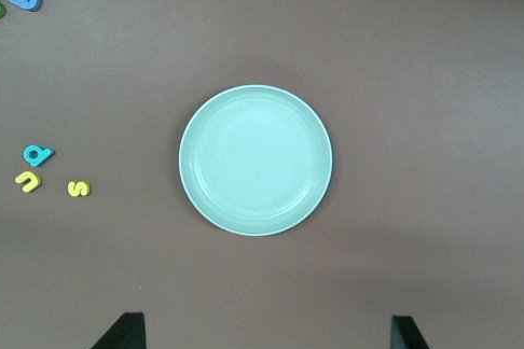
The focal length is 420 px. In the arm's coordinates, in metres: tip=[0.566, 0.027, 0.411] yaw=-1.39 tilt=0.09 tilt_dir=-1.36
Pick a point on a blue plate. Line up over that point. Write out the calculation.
Blue plate: pixel (254, 150)
Spot straight below the gripper: (261, 183)
Error right in the picture ≈ -0.007 m
Error up in the picture ≈ 0.045 m
Picture right, in the arm's axes = (cos(yaw), sin(yaw)) = (cos(-1.39), sin(-1.39)) = (0.180, -0.984)
Picture up, in the arm's axes = (-sin(yaw), cos(yaw)) = (0.984, 0.180)
Move = error right × picture right + error up × picture up = -0.007 × (0.180, -0.984) + 0.045 × (0.984, 0.180) = (0.043, 0.015) m
New position = tip + move = (0.566, 0.027) + (0.043, 0.015) = (0.609, 0.042) m
Length of the move = √(0.043² + 0.015²) = 0.046 m
Lined up before the move (within 0.02 m)? 0.046 ≥ 0.02, so no
